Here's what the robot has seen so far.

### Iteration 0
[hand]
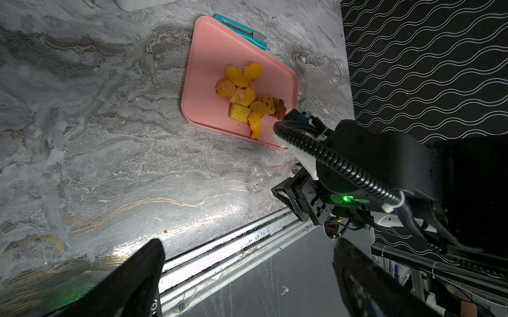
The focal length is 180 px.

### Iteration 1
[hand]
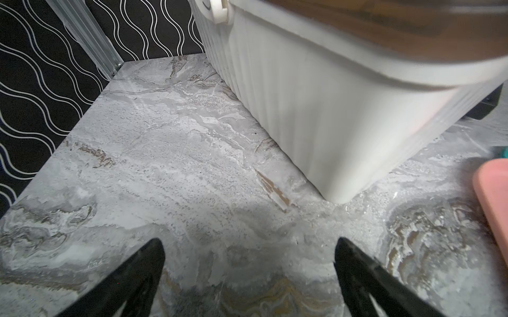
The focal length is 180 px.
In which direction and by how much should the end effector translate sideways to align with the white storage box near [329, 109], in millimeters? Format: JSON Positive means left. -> {"left_mm": -42}
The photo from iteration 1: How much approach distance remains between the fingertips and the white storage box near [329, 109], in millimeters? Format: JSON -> {"value_mm": 31}
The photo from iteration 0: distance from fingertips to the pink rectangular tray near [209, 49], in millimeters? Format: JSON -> {"value_mm": 379}
